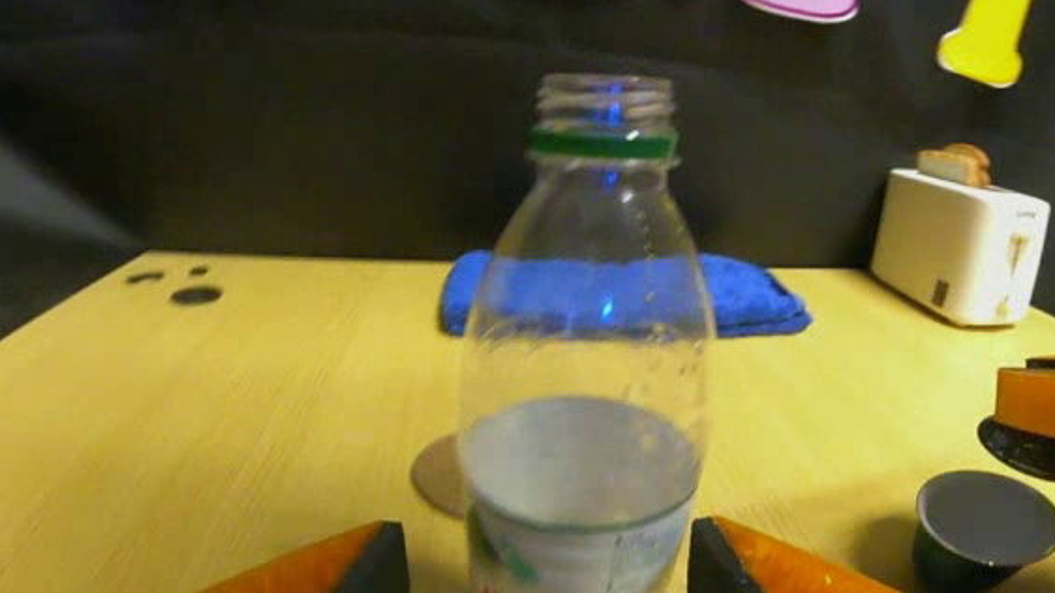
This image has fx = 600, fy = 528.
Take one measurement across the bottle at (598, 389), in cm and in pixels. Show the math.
Physical size ≈ 5.4 cm
Edge pixels: (458, 382), (707, 396)
Size in pixels = sqrt((707 - 458)^2 + (396 - 382)^2) = 249 px
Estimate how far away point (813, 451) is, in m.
0.321
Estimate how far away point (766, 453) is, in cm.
32.0
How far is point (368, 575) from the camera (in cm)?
11.7
